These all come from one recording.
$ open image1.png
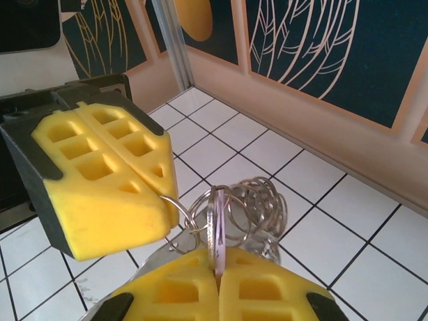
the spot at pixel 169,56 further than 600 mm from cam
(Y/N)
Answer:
Y
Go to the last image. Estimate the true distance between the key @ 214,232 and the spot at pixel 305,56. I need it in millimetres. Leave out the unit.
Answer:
478
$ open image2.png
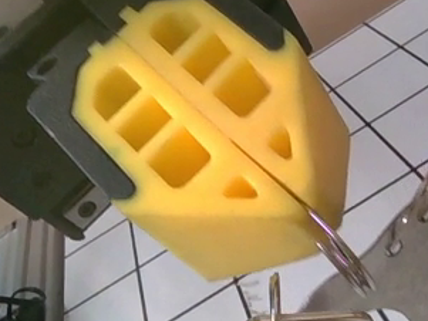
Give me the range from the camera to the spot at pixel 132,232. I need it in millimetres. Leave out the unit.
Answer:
688
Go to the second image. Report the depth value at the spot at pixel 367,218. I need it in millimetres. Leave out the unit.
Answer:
509
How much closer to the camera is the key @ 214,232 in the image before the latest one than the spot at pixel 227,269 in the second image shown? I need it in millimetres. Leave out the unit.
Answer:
47
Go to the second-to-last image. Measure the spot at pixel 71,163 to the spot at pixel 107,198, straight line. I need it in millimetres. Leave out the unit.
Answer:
19
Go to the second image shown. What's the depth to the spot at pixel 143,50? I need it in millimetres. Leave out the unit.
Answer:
125
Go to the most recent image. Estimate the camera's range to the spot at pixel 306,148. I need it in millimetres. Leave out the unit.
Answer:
105
